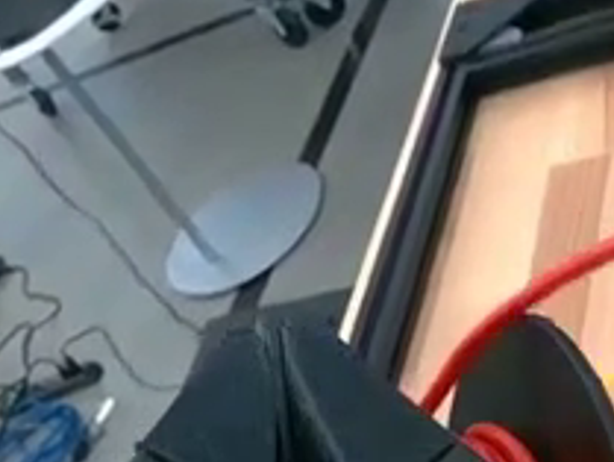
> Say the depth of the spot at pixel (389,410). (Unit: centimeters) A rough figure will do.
8 centimeters
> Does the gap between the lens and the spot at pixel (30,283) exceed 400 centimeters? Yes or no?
no
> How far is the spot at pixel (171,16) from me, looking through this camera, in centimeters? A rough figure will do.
329 centimeters
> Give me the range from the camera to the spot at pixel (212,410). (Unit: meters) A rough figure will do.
0.08 meters
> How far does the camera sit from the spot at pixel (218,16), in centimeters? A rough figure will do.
306 centimeters
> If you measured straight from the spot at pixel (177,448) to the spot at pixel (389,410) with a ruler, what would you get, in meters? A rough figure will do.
0.02 meters
